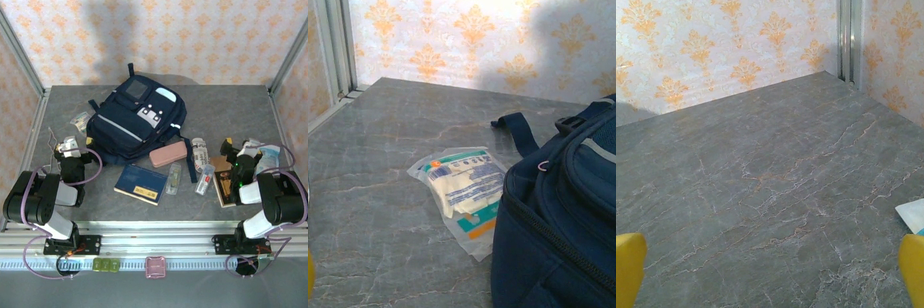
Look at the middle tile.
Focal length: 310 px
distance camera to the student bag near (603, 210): 0.181 m
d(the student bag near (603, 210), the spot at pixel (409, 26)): 0.413 m
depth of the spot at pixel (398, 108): 0.438 m
